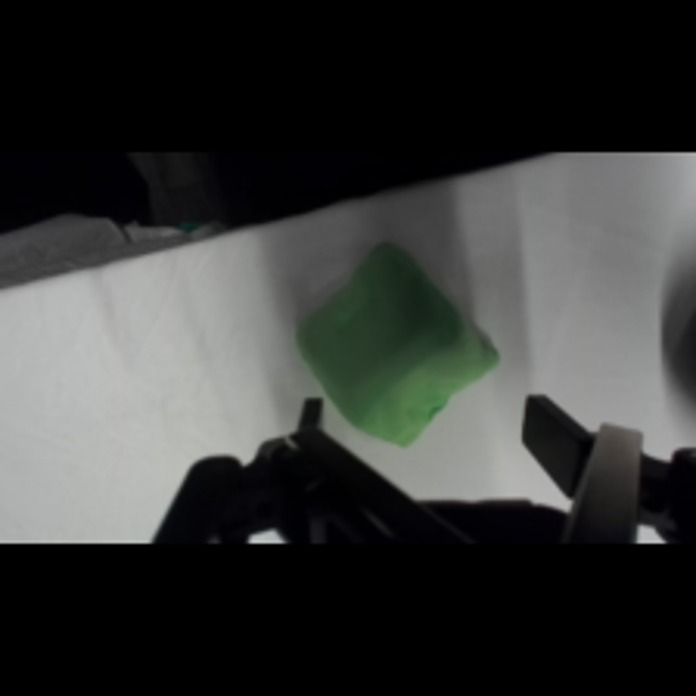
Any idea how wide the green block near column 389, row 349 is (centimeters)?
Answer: roughly 8.0 cm
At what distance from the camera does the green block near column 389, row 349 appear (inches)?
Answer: I'd estimate 7.9 in.
